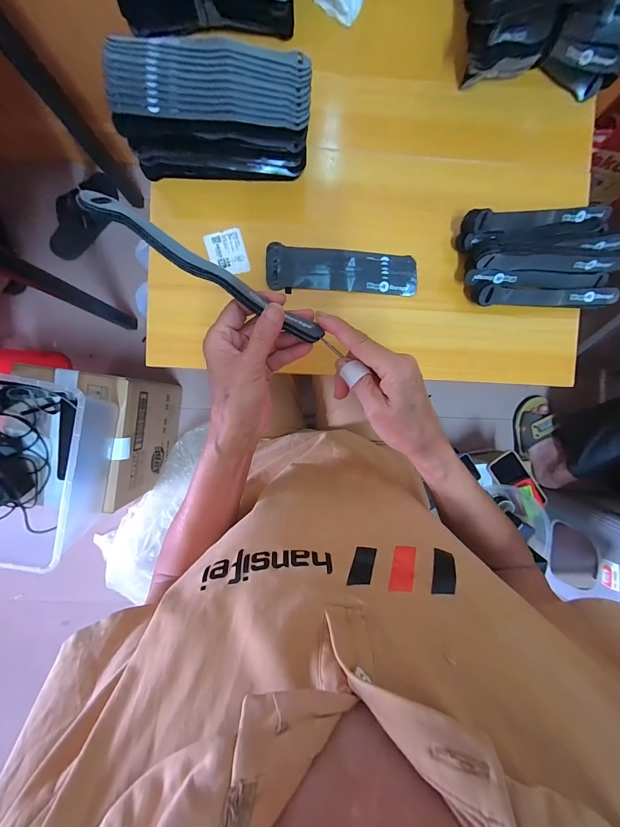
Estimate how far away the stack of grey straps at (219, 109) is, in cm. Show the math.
Edges: (105, 96), (311, 96)
Physical size ≈ 23.0 cm
Apparent size = 311 − 105 = 206 px
Focal length ≈ 300 px
Depth = focal length × physical size ÷ apparent size = 300 × 23.0 ÷ 206 = 33.5 cm
